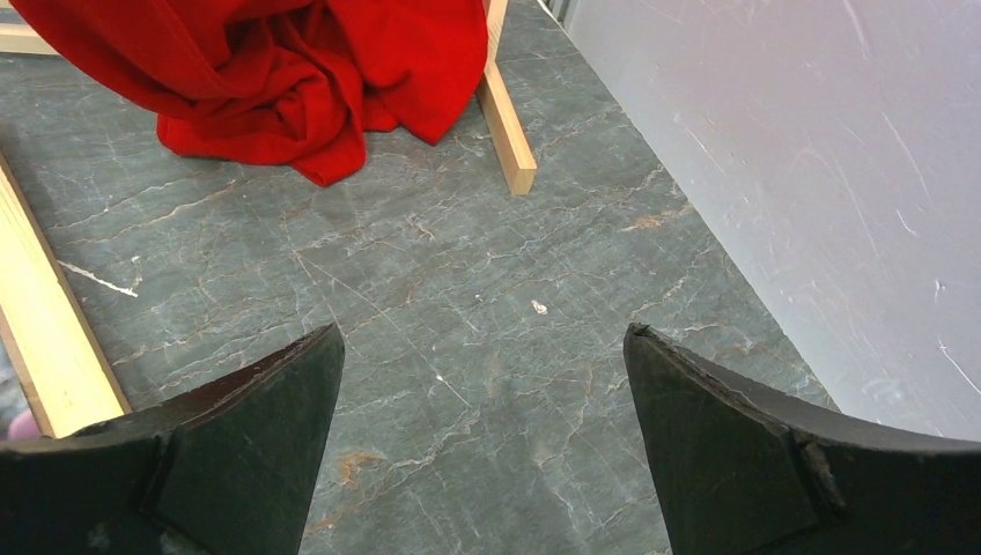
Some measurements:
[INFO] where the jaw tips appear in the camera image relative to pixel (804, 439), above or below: above
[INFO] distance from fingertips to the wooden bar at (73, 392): 16cm
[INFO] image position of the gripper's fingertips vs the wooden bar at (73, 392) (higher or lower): higher
